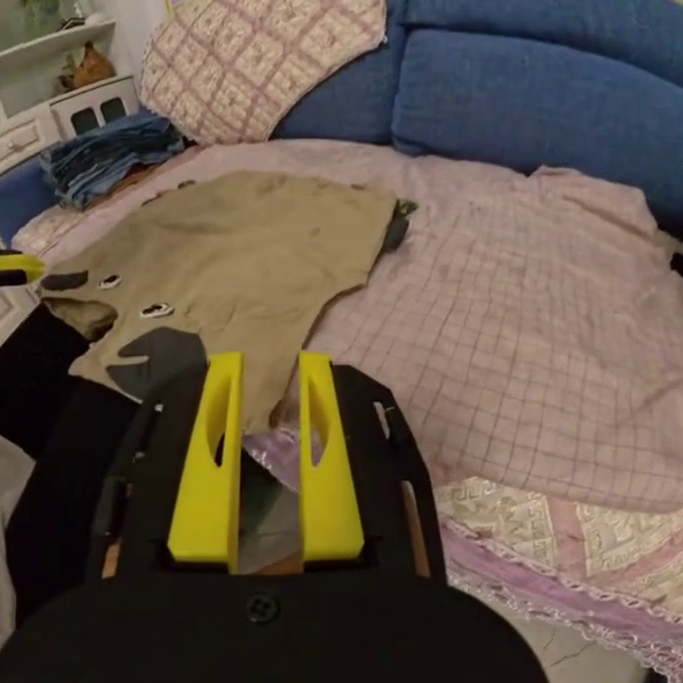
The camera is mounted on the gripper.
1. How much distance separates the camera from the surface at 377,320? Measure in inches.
Depth: 14.8 in.
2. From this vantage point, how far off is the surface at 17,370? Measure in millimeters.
361 mm from the camera.
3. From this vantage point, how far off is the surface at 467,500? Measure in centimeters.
About 27.6 cm.
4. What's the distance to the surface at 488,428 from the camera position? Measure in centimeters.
Looks like 28.0 cm.
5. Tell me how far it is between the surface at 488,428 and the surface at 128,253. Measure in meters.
About 0.635 m.
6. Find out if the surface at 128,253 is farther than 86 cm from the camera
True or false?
False
